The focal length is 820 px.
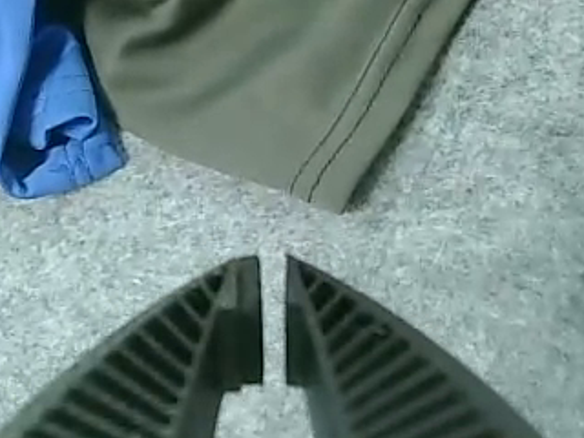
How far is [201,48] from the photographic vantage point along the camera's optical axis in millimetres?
296

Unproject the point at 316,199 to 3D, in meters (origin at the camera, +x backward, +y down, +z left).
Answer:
(-0.267, -0.006, -0.008)

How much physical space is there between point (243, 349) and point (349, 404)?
29 millimetres

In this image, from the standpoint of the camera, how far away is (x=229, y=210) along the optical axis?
11.37 inches

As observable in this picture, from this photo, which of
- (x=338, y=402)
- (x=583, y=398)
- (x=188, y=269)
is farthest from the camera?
(x=188, y=269)

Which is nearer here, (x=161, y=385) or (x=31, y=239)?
(x=161, y=385)

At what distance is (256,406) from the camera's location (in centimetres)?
27.5

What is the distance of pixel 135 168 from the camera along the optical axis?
0.30m

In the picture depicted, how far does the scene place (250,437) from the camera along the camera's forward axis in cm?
27.3

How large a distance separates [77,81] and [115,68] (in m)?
0.01

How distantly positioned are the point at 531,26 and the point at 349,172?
8.1 centimetres

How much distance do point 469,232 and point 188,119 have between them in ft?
0.34

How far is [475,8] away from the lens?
0.28m

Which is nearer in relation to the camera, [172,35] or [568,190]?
[568,190]

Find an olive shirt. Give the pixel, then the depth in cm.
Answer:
(274, 11), 28.8 cm

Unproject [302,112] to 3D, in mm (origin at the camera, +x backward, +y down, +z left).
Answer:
(-274, -36, -3)

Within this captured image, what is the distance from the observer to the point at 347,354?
111 millimetres

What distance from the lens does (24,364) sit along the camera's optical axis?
29.7cm
